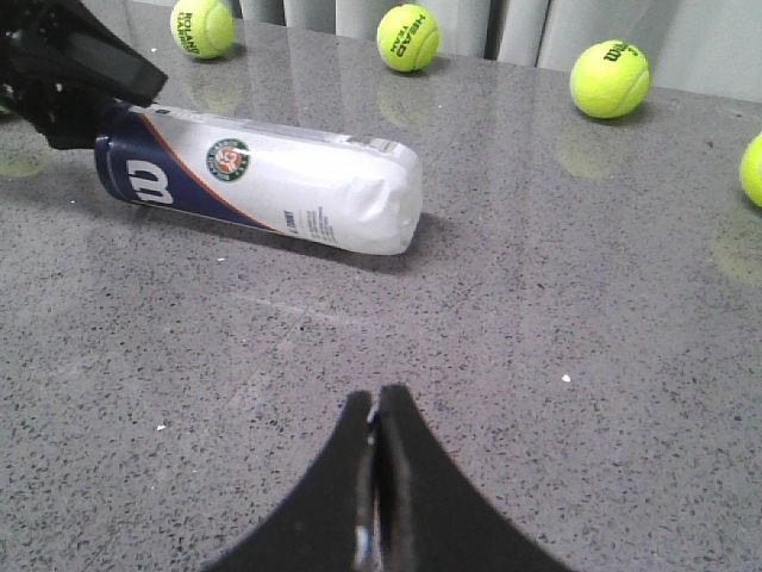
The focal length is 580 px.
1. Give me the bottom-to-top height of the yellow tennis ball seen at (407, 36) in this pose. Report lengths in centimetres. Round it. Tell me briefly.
Its top is 6 centimeters up.
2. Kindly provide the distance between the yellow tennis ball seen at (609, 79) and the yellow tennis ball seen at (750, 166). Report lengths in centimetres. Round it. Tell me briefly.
About 14 centimeters.
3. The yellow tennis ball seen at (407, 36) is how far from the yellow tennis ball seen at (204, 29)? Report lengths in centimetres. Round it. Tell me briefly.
I'd say 22 centimeters.
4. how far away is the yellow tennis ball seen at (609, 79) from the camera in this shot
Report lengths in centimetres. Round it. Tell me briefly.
Approximately 51 centimeters.
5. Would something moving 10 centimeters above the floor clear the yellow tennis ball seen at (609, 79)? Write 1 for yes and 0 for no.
1
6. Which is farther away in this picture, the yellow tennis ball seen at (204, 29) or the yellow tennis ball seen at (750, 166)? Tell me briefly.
The more distant is the yellow tennis ball seen at (204, 29).
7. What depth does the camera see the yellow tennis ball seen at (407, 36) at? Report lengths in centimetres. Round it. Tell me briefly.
About 60 centimeters from the camera.
